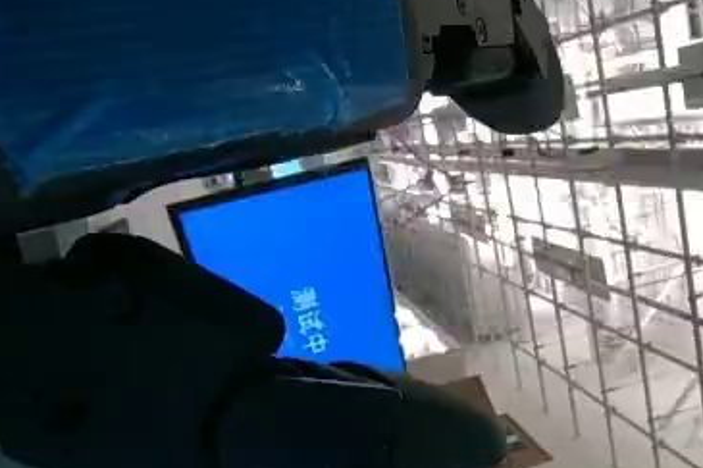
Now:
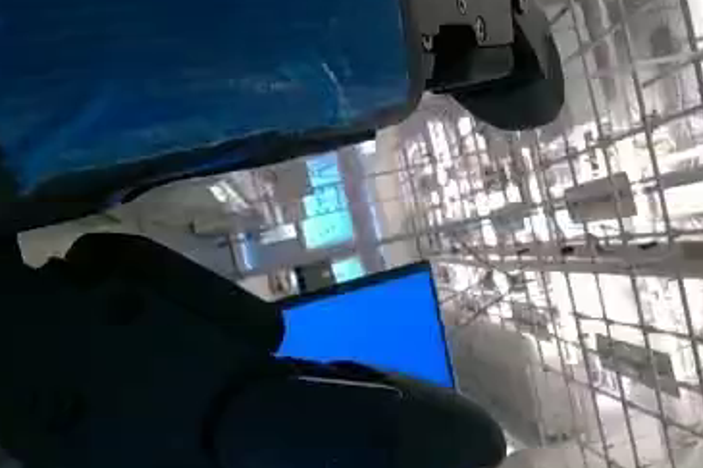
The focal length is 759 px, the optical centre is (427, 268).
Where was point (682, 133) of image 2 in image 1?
[629, 37]
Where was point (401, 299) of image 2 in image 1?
[339, 197]
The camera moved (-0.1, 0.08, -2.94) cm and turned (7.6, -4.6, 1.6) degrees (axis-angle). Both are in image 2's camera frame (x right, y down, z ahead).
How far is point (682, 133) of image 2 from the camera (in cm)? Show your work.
In image 1: (629, 37)
Lens distortion: small
Corrected for the turn = (629, 37) rotated by (-7.6, 4.6, -1.6) degrees = (683, 133)
Parallax in x = 683 - 682 = 1 px, too small to triangulate
Estimated depth ~ 399.2 cm
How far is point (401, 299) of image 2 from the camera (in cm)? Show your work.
In image 1: (339, 197)
Lens distortion: small
Corrected for the turn = (339, 197) rotated by (-7.6, 4.6, -1.6) degrees = (400, 300)
Parallax in x = 400 - 401 = -1 px, too small to triangulate
Estimated depth ~ 139.0 cm
